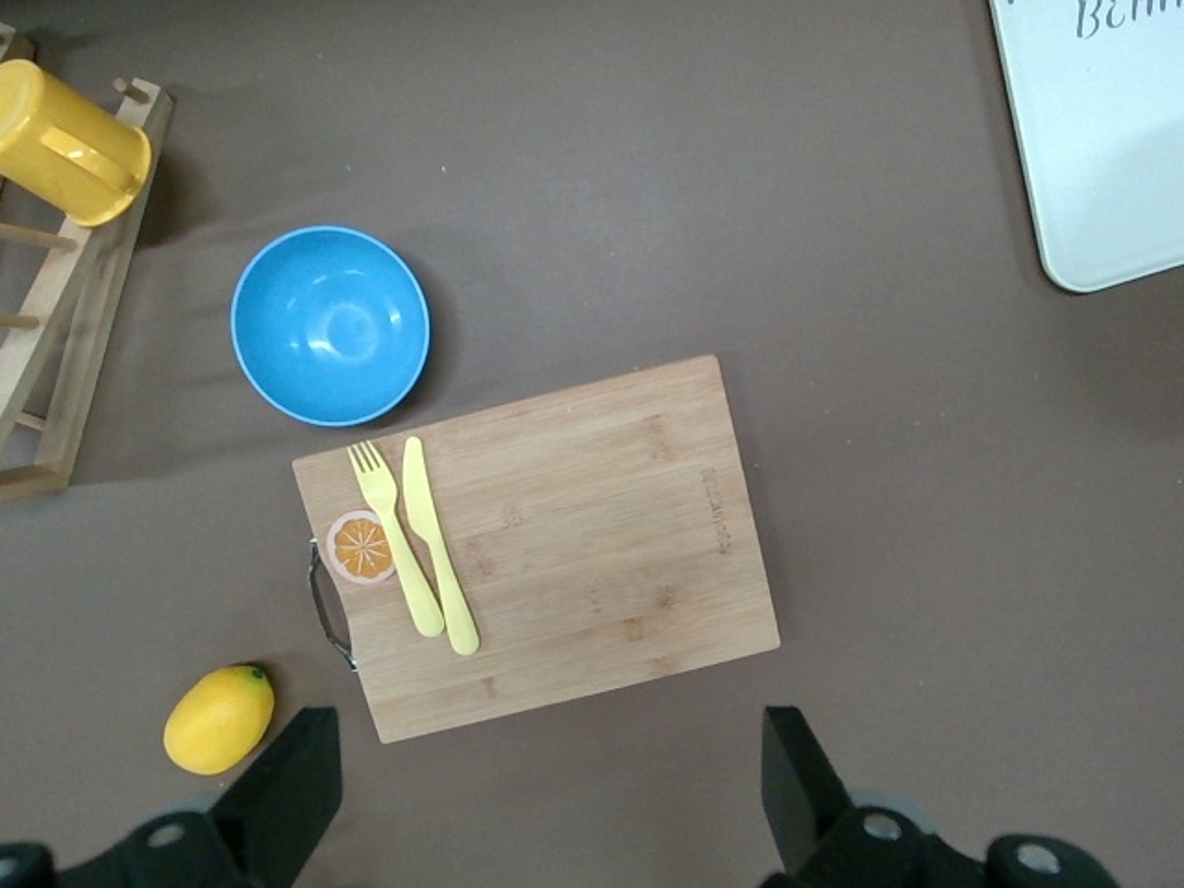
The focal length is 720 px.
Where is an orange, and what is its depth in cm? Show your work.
Position in the image: (359, 550)
Opposite edges: (346, 514), (369, 583)
Size in the image = √((369 − 346)² + (583 − 514)²) = 73 px
Real size ≈ 5.5 cm
Depth = focal length × real size ÷ size in the image = 720 × 5.5 ÷ 73 = 54.2 cm
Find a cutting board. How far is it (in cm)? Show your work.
Position in the image: (594, 507)
Opposite edges: (340, 602), (748, 500)
Size in the image = √((748 − 340)² + (602 − 500)²) = 421 px
Real size ≈ 32.2 cm
Depth = focal length × real size ÷ size in the image = 720 × 32.2 ÷ 421 = 55.1 cm
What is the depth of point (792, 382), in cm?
55.0
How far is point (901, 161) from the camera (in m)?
0.531
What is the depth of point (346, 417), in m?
0.500
